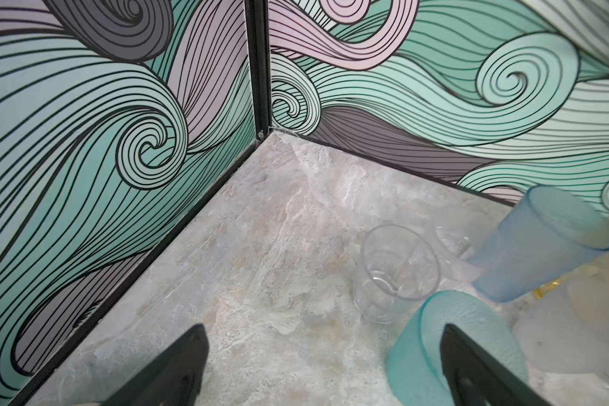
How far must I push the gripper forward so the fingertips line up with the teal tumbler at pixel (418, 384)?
About 4.5 cm

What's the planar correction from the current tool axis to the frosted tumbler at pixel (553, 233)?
Right 23.1 cm, then down 5.2 cm

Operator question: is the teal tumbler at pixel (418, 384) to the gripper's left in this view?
No

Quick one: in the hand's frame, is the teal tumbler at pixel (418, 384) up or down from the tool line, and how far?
Down 11.9 cm

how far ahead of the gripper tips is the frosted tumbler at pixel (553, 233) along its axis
About 13.6 cm

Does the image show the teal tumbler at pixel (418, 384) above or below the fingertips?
Below

